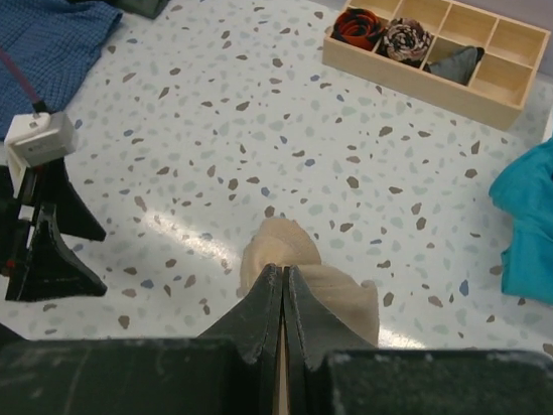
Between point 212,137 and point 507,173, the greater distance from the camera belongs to point 212,137.
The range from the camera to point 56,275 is thirty-seven centimetres.
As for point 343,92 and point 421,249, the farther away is point 343,92.
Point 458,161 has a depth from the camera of fifty-eight centimetres.
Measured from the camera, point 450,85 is fifty-eight centimetres away.
